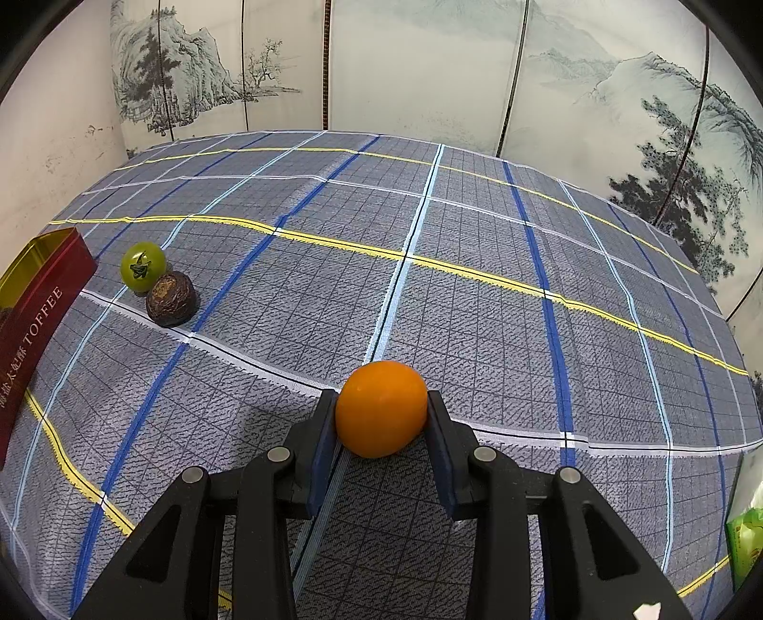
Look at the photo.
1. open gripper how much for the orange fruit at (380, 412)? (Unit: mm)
33 mm wide.
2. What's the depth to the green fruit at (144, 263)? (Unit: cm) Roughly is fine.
Looks like 15 cm.
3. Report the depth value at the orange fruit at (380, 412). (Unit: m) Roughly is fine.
Looks like 0.10 m.
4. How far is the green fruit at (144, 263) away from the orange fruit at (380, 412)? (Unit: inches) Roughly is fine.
They're about 7 in apart.
